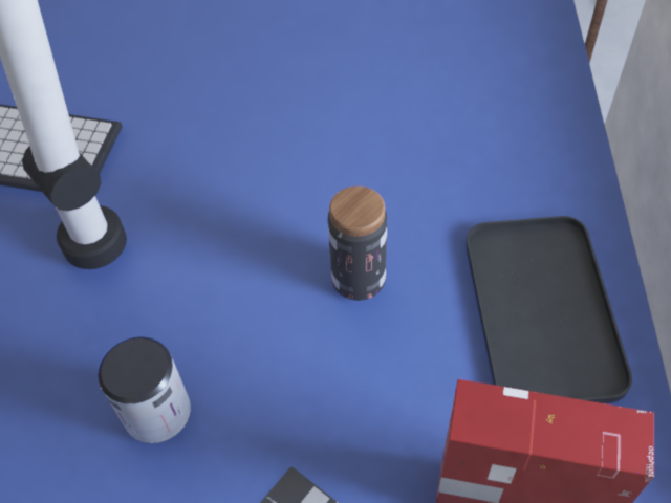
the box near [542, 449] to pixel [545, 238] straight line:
40.8 cm
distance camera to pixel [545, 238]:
104.5 cm
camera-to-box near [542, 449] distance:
69.0 cm
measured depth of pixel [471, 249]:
103.9 cm
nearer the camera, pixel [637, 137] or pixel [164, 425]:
Pixel [164, 425]
